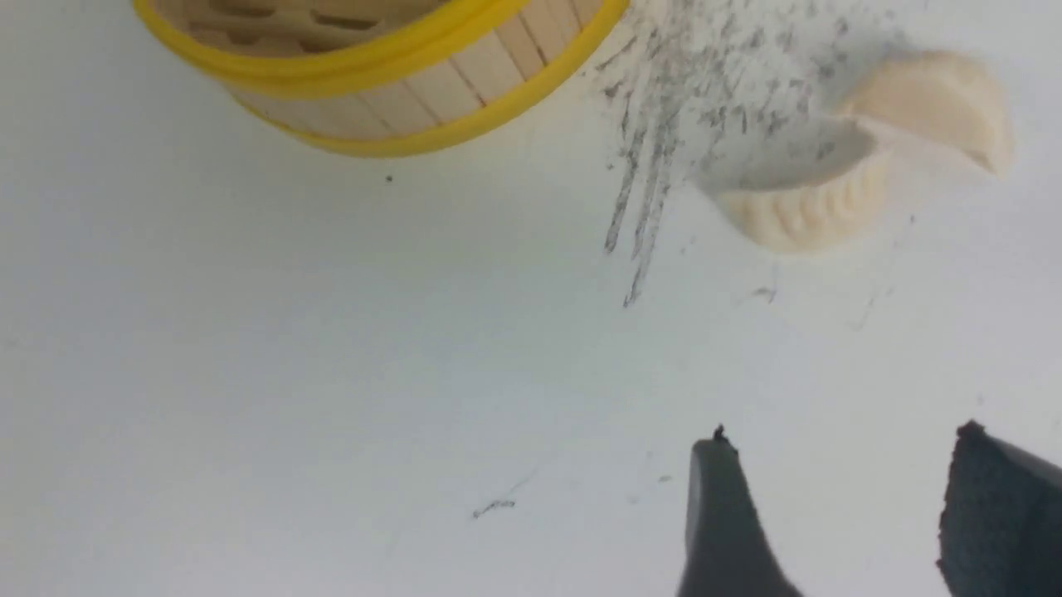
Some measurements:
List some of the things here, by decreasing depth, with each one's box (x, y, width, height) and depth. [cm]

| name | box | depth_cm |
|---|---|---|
| yellow bamboo steamer basket | [133, 0, 495, 157] | 26.3 |
| white dumpling | [718, 142, 173, 110] | 24.4 |
| white dumpling | [837, 51, 177, 125] | 24.2 |

